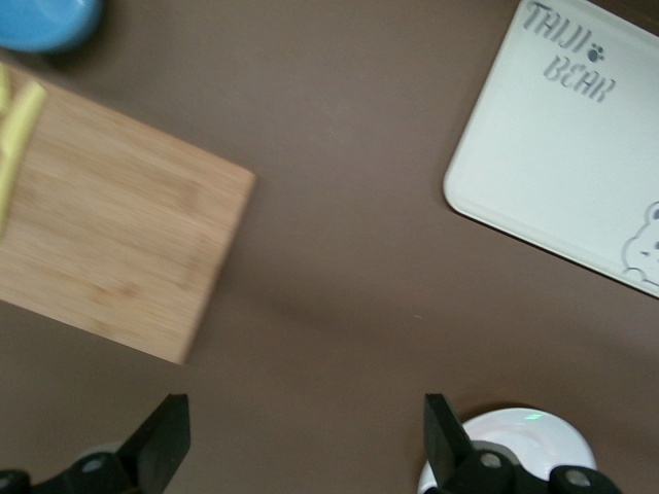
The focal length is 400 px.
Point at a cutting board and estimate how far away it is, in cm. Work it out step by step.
Position in the image: (125, 215)
Endpoints: (15, 187), (220, 267)
Size in the image = sqrt((220 - 15)^2 + (267 - 187)^2) = 220 px
Actual size ≈ 22.8 cm
Distance = focal length * actual size / size in the image = 400 * 22.8 / 220 = 41.5 cm
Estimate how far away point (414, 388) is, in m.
0.502
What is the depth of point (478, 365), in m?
0.505
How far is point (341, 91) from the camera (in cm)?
44.3
